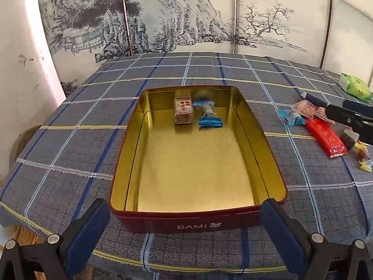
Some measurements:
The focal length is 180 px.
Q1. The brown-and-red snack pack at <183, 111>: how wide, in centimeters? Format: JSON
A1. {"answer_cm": 3.3}

